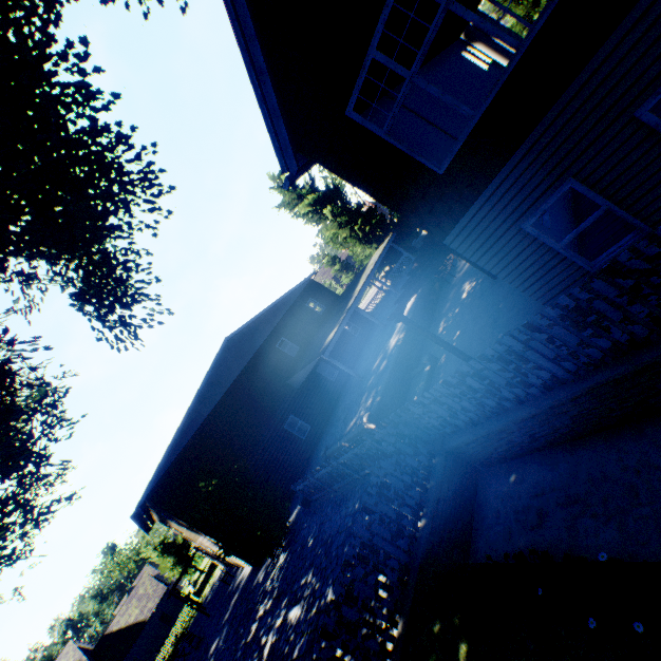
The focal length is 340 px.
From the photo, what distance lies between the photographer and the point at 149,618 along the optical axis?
47.6 m

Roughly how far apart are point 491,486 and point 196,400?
60.1 ft

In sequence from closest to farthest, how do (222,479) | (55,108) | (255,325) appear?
1. (55,108)
2. (222,479)
3. (255,325)

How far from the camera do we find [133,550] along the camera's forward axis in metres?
76.7

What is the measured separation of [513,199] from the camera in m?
5.98

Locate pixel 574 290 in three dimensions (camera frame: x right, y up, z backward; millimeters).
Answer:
(3020, 488, -4170)

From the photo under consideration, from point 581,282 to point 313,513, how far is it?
1282 centimetres

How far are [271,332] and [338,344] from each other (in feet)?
17.9

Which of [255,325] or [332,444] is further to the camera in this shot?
[255,325]

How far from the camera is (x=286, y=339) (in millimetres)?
25849

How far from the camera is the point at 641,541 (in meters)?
4.11

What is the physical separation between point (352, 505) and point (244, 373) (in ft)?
47.2

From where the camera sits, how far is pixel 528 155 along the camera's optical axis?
5474 mm

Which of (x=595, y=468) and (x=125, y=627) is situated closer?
(x=595, y=468)

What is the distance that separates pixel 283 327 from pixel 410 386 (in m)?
14.0

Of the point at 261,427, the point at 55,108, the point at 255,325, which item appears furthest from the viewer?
the point at 255,325

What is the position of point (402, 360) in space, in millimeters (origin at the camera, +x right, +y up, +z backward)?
(3275, -1369, -15302)

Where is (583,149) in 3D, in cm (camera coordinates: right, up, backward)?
(385, 276, -515)

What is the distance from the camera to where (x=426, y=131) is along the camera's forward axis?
31.5ft

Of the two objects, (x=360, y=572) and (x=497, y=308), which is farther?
(x=497, y=308)

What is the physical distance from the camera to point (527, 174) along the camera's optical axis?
223 inches

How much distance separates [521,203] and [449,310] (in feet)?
34.6

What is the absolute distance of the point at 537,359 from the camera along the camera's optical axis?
16.6 feet
